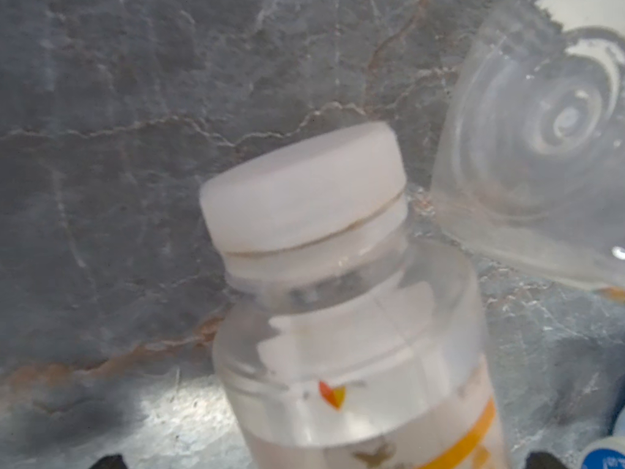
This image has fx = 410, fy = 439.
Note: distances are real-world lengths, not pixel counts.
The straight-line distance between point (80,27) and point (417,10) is 85 millimetres.
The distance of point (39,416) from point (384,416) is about 89 millimetres.
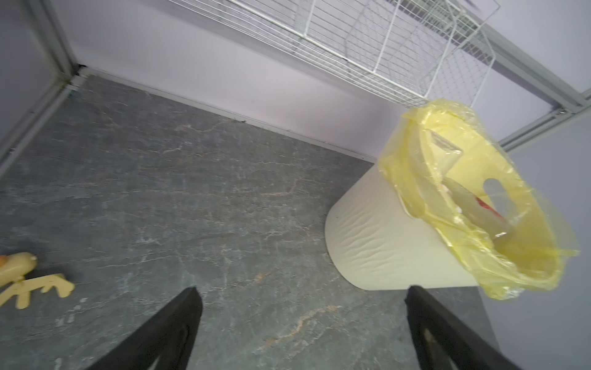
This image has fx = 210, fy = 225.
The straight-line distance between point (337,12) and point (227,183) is 387 millimetres.
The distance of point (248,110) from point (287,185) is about 230 millimetres.
